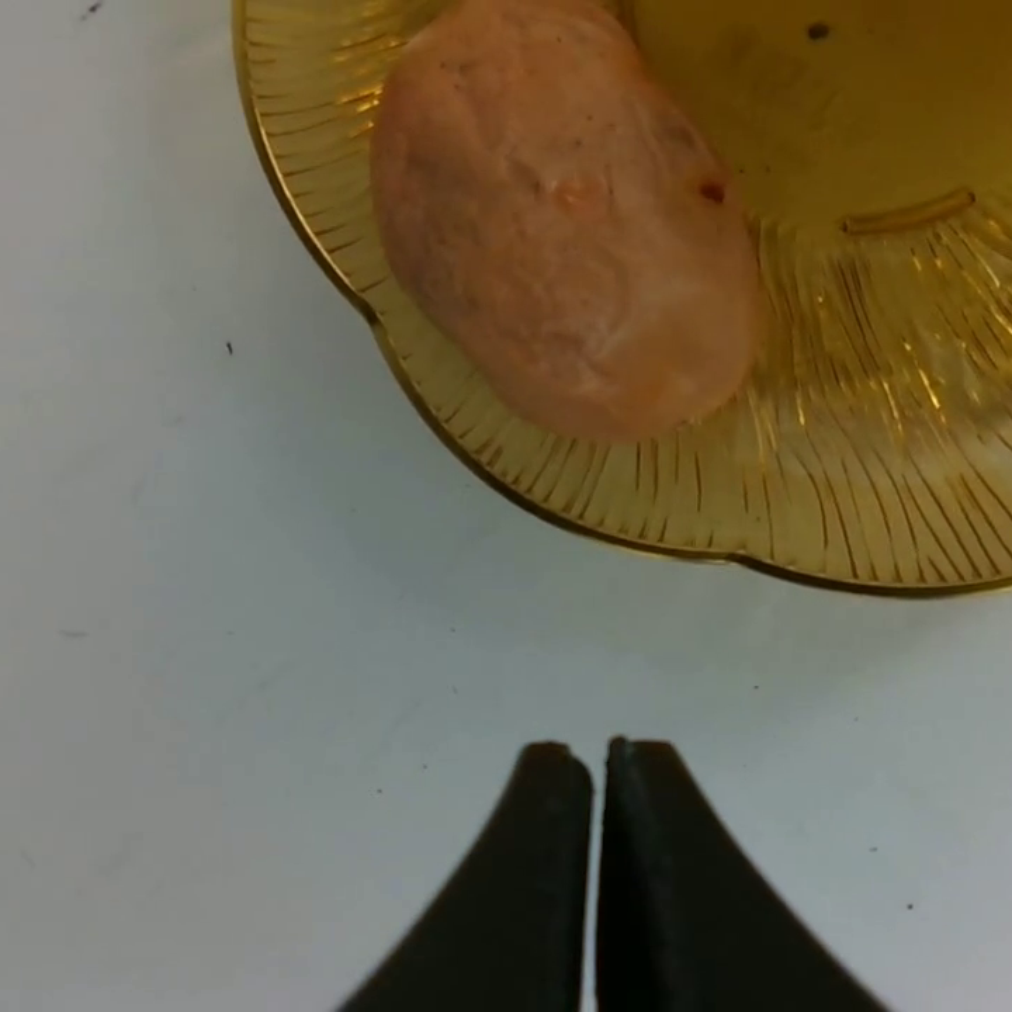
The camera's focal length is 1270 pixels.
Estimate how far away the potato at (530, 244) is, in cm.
23.4
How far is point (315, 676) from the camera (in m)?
0.322
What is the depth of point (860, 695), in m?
0.298
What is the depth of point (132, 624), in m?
0.329
